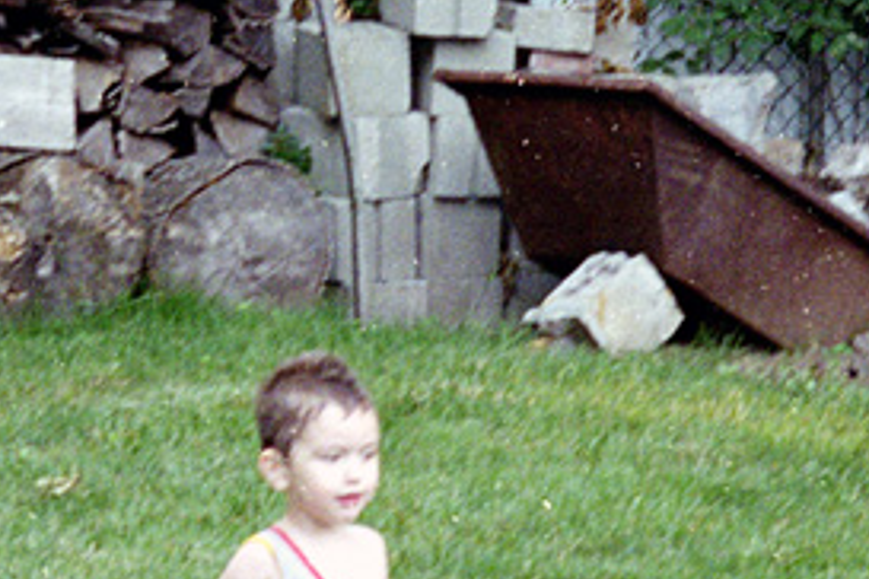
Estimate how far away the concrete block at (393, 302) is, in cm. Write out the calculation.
Edges: (358, 302), (429, 302)
True size ≈ 31.4 cm
Size in pixels = 429 − 358 = 71 px
Focal length ≈ 2520 px
Depth = focal length × true size ÷ size in pixels = 2520 × 31.4 ÷ 71 = 1114.5 cm
